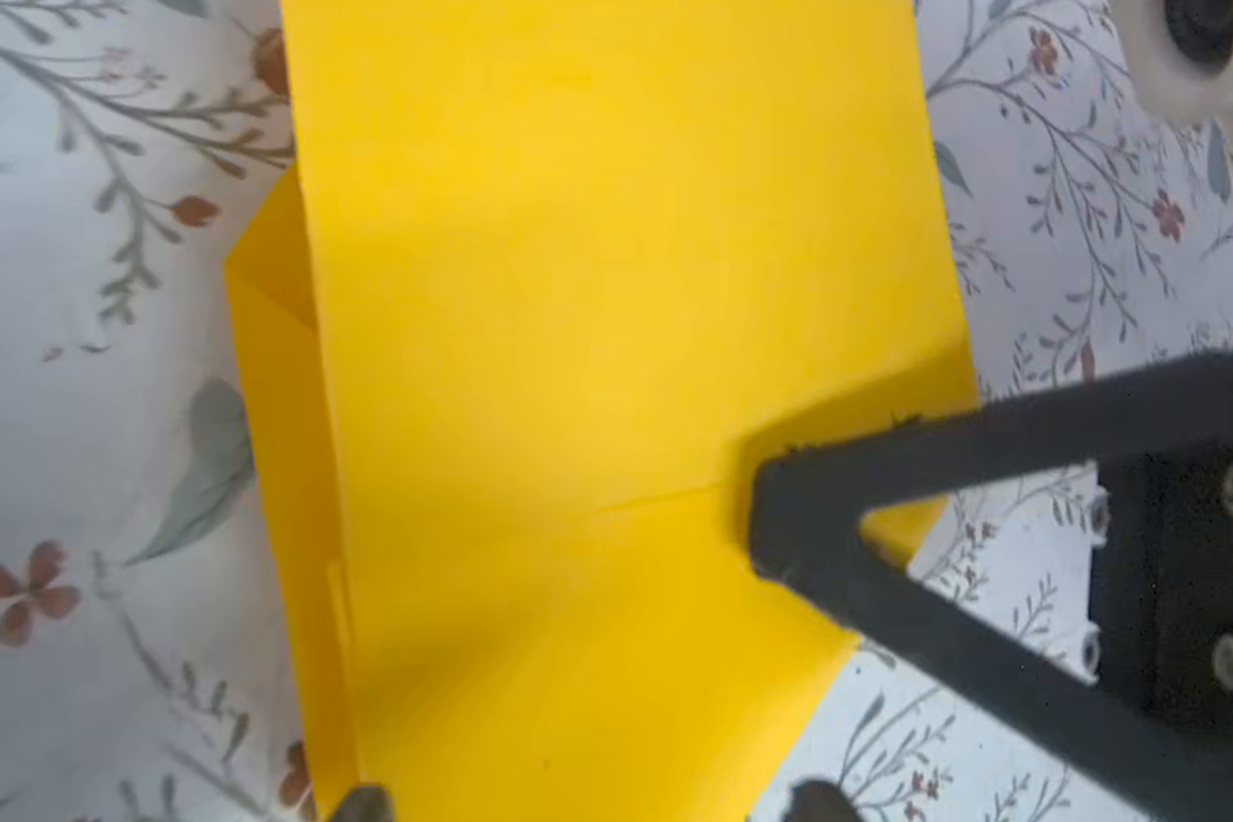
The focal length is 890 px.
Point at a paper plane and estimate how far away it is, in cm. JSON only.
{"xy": [590, 161], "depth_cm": 12.8}
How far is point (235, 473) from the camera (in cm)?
14.1
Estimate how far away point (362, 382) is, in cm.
11.3
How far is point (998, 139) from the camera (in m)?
0.27
